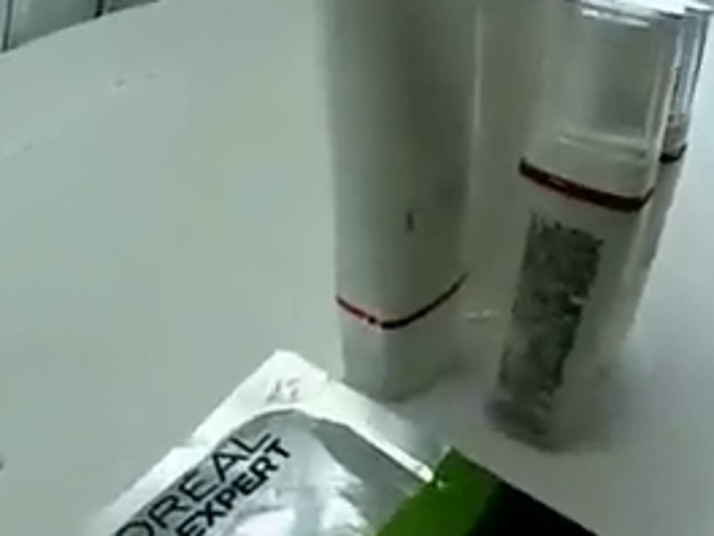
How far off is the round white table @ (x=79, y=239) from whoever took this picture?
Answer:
About 10.3 inches.
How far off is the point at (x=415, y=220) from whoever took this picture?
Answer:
About 5.4 inches.
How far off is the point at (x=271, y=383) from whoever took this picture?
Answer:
About 6.9 inches.
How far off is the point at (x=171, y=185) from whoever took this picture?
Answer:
About 11.9 inches.
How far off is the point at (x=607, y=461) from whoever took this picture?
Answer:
About 6.0 inches.
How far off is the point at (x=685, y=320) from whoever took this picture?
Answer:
About 8.1 inches.
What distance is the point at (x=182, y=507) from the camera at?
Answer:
Around 5.4 inches.
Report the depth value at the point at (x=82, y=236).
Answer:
Around 10.4 inches.
